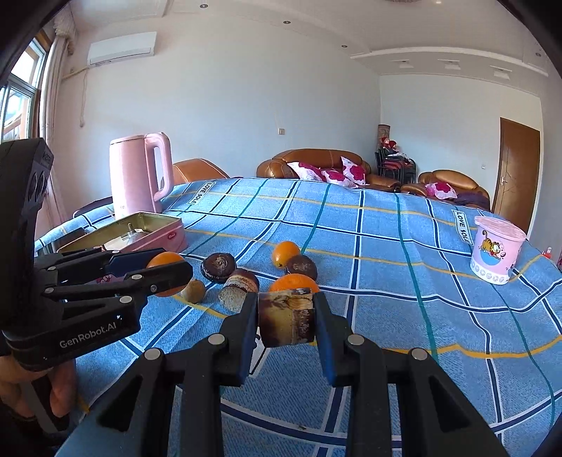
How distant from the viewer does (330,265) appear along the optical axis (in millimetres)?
273

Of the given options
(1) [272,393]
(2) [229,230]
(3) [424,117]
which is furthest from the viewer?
(3) [424,117]

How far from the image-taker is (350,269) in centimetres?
26.3

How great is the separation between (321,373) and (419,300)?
140 millimetres

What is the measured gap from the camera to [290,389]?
0.124 metres

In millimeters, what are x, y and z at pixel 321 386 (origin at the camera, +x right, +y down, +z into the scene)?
(26, 102, 126)

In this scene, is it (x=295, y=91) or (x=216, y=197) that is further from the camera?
(x=295, y=91)

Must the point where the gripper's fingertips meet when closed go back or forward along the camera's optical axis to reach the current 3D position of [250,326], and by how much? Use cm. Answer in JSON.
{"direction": "back", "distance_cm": 3.6}

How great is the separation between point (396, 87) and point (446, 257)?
477.5cm

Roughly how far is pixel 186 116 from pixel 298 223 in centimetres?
232.6

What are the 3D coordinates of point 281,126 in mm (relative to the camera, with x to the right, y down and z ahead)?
(-24, -1571, 2638)

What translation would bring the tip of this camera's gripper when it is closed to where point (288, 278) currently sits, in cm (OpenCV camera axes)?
(0.3, -0.3, 6.5)

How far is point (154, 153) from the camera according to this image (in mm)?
437

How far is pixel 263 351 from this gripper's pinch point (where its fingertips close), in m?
0.060

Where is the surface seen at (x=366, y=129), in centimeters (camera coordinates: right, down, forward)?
(162.7, -219.2, 358.9)

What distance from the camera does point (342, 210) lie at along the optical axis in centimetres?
41.2

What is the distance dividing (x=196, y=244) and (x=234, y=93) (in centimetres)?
256.9

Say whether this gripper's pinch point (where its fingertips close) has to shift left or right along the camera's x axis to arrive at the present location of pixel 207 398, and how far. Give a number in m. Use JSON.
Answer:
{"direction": "left", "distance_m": 0.024}

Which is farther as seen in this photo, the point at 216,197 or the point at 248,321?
the point at 216,197

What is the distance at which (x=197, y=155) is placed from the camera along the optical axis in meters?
2.169

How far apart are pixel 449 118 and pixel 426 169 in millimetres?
1173

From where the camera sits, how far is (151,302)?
0.195 m

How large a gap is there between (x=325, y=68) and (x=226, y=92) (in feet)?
5.921

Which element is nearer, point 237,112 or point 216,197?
point 216,197

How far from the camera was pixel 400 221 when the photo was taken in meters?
0.369

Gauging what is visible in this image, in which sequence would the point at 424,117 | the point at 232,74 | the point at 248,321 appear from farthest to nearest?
1. the point at 424,117
2. the point at 232,74
3. the point at 248,321

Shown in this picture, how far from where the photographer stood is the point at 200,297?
204 millimetres
